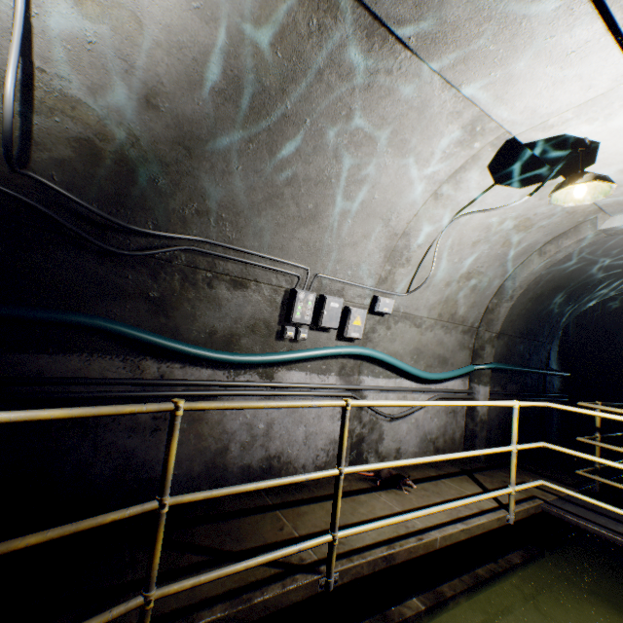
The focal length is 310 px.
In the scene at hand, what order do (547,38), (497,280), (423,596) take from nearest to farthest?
1. (547,38)
2. (423,596)
3. (497,280)

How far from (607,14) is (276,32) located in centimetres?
207

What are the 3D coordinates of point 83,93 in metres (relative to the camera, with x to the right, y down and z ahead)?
(-1.51, -1.44, 2.06)

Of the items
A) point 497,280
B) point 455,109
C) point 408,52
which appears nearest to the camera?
point 408,52

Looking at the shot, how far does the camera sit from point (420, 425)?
15.9 ft

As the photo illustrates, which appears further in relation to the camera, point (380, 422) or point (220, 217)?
point (380, 422)

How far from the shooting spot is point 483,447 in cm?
532

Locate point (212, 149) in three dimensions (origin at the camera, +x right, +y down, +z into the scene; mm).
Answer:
(-834, -1368, 2629)

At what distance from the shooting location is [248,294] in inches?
132

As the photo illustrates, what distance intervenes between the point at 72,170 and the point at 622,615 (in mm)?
6974

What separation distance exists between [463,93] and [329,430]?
3720 millimetres

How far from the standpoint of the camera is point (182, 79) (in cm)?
223

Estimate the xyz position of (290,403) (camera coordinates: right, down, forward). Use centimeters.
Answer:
(-14, 62, 210)

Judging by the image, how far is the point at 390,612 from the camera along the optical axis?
2.84 meters

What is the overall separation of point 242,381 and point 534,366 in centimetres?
649

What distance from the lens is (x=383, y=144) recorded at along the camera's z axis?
9.82ft

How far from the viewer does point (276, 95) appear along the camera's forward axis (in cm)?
247

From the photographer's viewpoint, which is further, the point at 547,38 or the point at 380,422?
the point at 380,422

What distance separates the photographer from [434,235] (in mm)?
4098

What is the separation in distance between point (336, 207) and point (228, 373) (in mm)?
2125

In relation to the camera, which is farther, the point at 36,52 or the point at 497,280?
the point at 497,280

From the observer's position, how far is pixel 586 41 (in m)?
1.99

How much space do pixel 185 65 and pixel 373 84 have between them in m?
1.42
